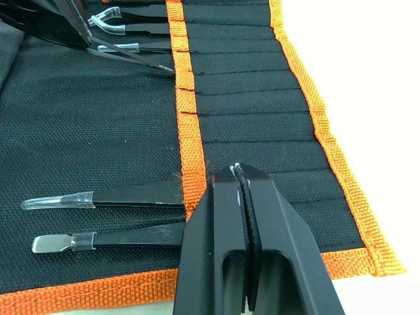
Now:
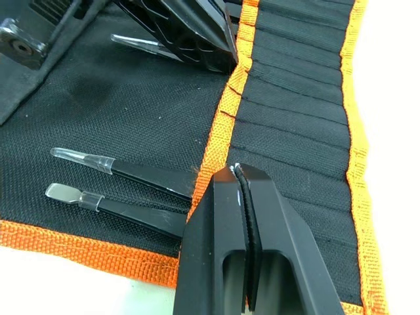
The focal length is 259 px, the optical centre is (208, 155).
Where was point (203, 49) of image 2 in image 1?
moved
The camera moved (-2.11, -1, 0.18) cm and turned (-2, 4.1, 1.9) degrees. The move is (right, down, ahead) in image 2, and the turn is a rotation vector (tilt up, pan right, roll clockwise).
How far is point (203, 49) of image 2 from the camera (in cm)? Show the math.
Match in image 1: it moved, so can't triangulate
Depth by eye ≈ 12.3 cm
